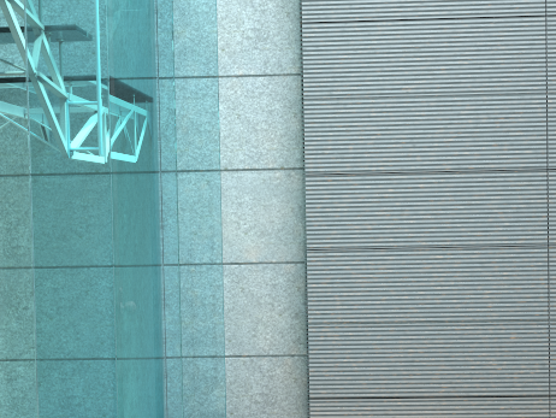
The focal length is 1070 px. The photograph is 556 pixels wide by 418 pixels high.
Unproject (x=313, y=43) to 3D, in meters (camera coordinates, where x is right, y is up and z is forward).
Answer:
(0.15, 0.67, 4.40)

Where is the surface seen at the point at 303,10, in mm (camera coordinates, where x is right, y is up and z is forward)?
(107, 814, 4416)

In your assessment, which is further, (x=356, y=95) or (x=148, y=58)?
(x=356, y=95)

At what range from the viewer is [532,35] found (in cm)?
435

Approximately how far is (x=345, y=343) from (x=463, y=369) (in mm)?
498

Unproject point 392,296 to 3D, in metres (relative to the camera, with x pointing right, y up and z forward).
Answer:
(0.47, -0.36, 4.39)

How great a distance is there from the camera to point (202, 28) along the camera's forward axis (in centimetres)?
366

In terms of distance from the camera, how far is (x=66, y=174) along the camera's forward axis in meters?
2.74

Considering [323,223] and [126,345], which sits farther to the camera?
[323,223]

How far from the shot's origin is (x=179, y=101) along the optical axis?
3.67 meters

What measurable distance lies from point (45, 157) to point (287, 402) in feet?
7.20

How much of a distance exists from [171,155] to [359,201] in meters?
1.79

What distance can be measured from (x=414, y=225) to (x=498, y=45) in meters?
0.81

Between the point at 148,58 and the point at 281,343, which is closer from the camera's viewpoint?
the point at 148,58

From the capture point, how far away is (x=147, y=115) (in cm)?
273

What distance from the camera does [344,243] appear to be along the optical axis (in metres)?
4.41

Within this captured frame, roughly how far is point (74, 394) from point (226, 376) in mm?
1921

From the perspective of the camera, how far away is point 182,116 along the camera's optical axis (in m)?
3.67

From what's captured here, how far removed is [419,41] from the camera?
438 cm

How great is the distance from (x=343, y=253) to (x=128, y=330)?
1.80m

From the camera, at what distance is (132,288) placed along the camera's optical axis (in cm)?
273
